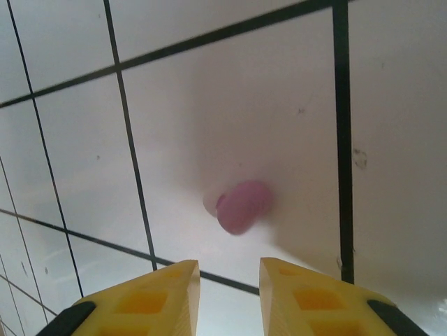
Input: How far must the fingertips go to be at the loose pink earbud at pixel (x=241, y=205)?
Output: 0.9 inches
